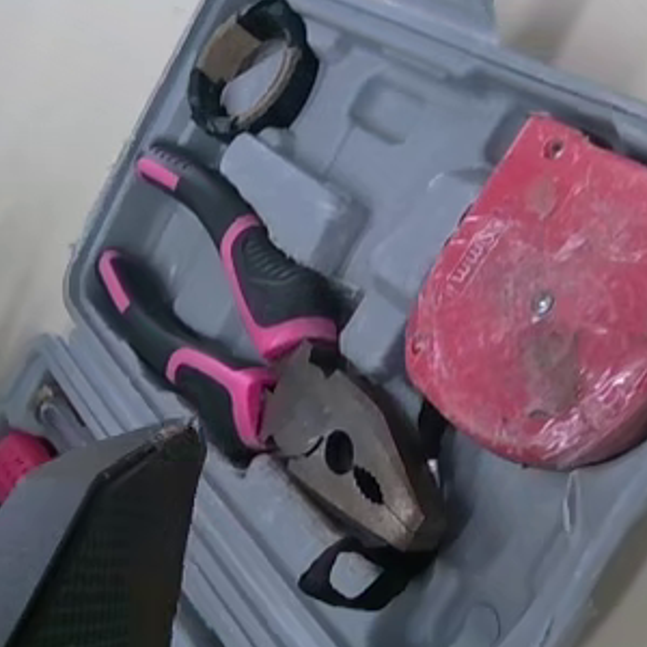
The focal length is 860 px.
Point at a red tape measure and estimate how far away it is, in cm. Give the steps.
Position in the image: (566, 294)
Opposite edges: (487, 446), (646, 167)
Apparent size = √((646 − 487)² + (446 − 167)²) = 321 px
Physical size ≈ 5.5 cm
Distance from the camera = focal length × physical size / apparent size = 860 × 5.5 / 321 = 14.7 cm
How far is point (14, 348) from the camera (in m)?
0.33
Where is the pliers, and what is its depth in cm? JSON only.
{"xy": [274, 359], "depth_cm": 20.0}
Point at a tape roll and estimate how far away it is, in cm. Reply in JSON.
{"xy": [253, 54], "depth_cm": 24.8}
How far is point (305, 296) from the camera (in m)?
0.20
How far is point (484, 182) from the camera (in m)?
0.17
